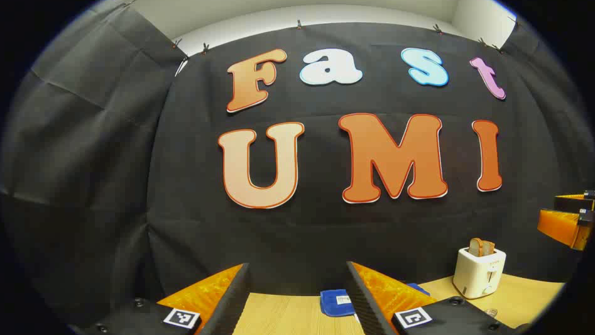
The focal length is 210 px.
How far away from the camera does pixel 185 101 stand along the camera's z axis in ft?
2.444

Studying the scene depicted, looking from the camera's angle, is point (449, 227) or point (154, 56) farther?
point (154, 56)

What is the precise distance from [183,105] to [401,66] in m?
0.934

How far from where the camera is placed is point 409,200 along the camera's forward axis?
0.556 metres

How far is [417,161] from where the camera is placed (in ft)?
1.852

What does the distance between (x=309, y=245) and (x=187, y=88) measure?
35.98 inches

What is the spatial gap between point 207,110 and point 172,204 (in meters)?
0.450

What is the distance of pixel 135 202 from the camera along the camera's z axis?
1.823 feet

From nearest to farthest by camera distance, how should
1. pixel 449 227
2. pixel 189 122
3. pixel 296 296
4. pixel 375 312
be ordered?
pixel 375 312, pixel 449 227, pixel 296 296, pixel 189 122

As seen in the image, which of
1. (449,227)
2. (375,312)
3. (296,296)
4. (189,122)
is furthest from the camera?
(189,122)

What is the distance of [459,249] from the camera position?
18.99 inches

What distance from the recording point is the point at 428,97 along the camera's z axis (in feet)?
1.953

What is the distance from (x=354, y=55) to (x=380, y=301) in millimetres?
892

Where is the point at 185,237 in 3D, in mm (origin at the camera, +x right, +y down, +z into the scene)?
(-425, 292, 633)

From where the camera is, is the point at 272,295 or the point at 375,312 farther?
the point at 272,295

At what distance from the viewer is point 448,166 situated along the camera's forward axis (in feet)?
1.727

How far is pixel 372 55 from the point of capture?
67.9 cm

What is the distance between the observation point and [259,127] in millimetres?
691

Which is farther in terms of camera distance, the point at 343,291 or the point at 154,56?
the point at 154,56

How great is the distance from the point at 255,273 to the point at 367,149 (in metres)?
0.626

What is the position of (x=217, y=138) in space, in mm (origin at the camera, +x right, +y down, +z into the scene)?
(-303, -128, 711)

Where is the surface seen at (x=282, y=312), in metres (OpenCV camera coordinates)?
(-0.048, 0.527, 0.488)

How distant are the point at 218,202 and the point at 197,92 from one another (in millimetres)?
555
